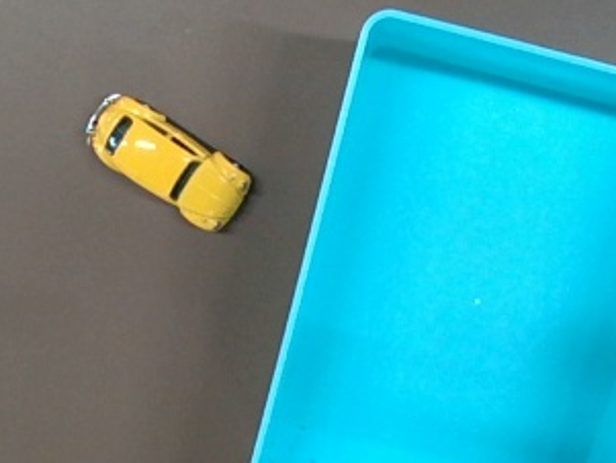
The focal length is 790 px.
The camera sees pixel [80, 337] at a depth of twenty-two inches.
Seen from the camera, the car at [168, 164] lies at a depth of twenty inches.
Pixel [522, 17] is at a depth of twenty inches.
Pixel [86, 23] lies at roughly twenty inches from the camera.
The camera is separated from pixel [434, 427] by twenty-two inches.
